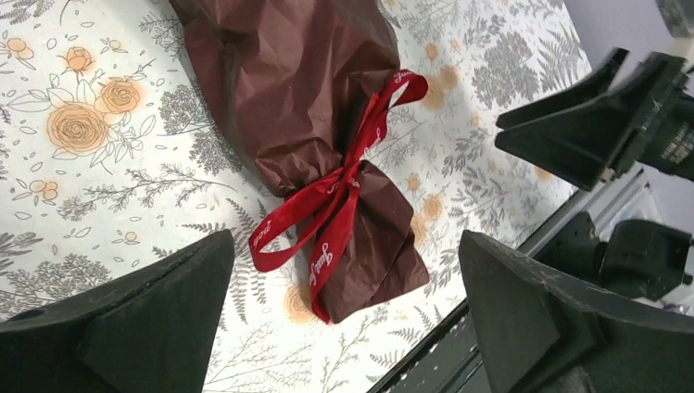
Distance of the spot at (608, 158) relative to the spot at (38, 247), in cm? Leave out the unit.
41.8
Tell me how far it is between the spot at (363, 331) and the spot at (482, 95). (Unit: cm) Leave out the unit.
34.2
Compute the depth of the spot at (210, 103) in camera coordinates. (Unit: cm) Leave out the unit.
34.7
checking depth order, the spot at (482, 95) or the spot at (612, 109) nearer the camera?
spot at (612, 109)
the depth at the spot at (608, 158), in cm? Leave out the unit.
28.3
